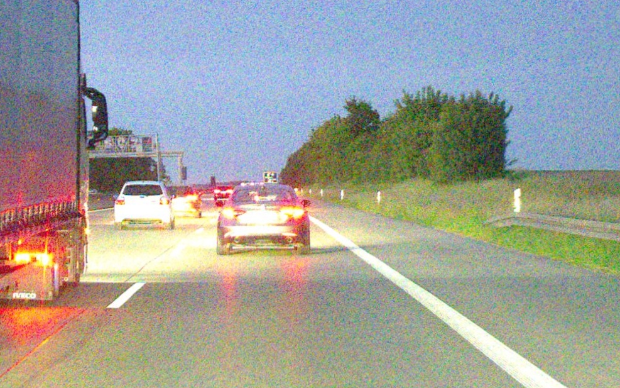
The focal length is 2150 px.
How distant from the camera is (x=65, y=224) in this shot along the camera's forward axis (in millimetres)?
24411

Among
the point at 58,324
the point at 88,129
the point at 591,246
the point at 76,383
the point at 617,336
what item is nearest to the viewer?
the point at 76,383

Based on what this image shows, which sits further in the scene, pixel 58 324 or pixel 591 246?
pixel 591 246

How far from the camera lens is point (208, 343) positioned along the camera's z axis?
66.8ft

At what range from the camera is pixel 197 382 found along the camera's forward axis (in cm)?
1669

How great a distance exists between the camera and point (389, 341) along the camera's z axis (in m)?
20.5

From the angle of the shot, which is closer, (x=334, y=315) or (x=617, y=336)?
(x=617, y=336)

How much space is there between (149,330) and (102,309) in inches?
134

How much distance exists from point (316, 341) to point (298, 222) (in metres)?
20.7

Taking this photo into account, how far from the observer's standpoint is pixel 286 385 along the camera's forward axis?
1633cm

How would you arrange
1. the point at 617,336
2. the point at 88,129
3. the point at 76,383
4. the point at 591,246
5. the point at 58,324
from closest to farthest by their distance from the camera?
the point at 76,383, the point at 617,336, the point at 58,324, the point at 88,129, the point at 591,246

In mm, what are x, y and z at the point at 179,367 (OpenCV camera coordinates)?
(-1084, 1435, 17919)

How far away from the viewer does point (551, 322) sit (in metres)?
23.2

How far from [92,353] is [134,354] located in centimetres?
39

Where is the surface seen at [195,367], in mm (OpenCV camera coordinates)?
(-962, 1436, 17945)

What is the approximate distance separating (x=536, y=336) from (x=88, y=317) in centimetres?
568

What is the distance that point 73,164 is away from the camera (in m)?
25.5

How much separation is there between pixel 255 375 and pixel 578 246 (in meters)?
26.0

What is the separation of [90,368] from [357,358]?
7.78 feet

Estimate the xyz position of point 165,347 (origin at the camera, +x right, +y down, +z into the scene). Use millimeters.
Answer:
(-1348, 1417, 20051)

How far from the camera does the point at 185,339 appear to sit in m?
20.9

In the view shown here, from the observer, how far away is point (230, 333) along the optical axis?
2177 centimetres

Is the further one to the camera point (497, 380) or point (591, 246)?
point (591, 246)
